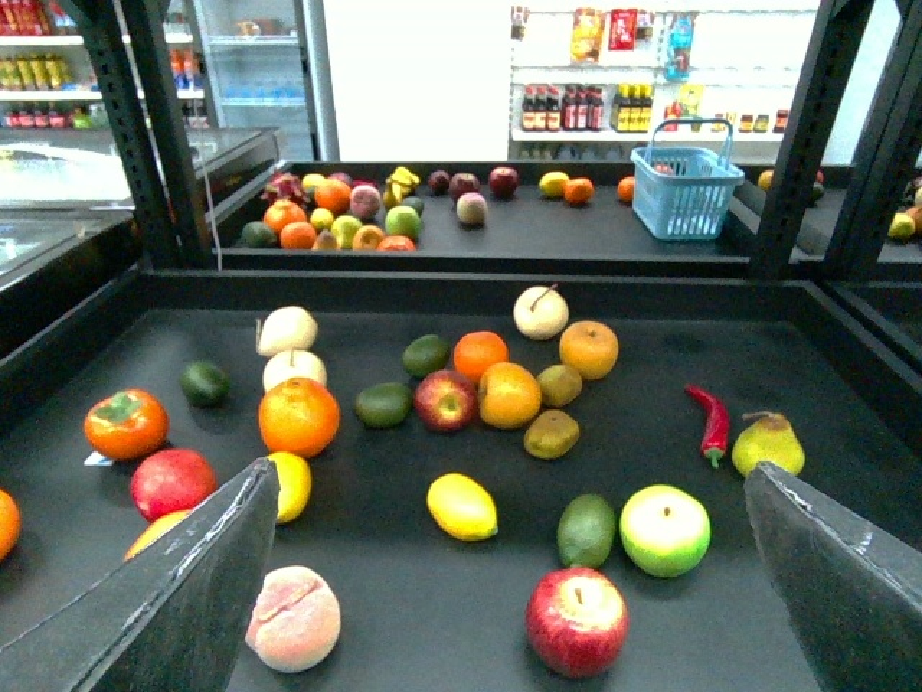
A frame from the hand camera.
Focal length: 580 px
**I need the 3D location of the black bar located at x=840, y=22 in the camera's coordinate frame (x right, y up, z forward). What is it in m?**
(0.535, 0.466, 0.802)

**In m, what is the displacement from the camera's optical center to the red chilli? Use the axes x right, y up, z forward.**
(0.317, -0.107, 0.714)

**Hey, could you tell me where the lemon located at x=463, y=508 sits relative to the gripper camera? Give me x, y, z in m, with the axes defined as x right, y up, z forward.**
(0.002, -0.161, 0.597)

